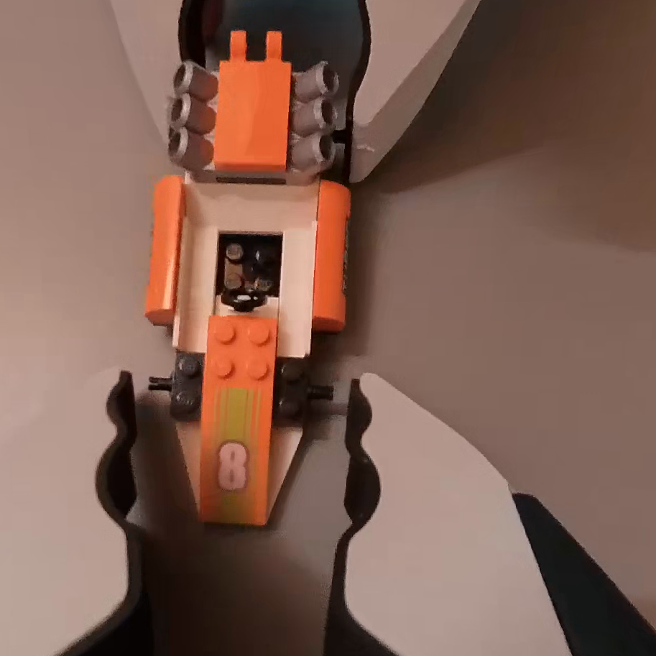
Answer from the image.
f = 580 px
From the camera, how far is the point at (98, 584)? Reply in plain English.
The point at (98, 584) lies at roughly 0.066m from the camera.

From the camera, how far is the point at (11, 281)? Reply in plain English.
The point at (11, 281) lies at roughly 0.152m from the camera.

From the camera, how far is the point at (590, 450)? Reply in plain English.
The point at (590, 450) lies at roughly 0.149m from the camera.

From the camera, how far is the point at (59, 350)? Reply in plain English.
The point at (59, 350) lies at roughly 0.147m from the camera.

